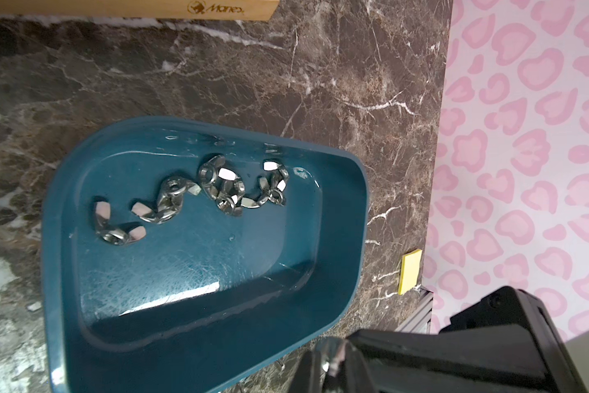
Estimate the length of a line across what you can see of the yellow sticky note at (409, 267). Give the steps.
Actual size ≈ 8.0 cm
Opposite edges: (406, 291), (412, 251)
Size in pixels = √((412 − 406)² + (291 − 251)²) = 40 px
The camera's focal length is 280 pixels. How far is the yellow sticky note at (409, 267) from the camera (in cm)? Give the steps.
Depth = focal length × actual size ÷ size in pixels = 280 × 8.0 ÷ 40 = 56.0 cm
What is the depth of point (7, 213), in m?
0.146
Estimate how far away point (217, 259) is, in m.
0.239
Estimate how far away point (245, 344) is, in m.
0.225
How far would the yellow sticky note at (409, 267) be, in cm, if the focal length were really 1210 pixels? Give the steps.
Depth = focal length × actual size ÷ size in pixels = 1210 × 8.0 ÷ 40 = 242.0 cm
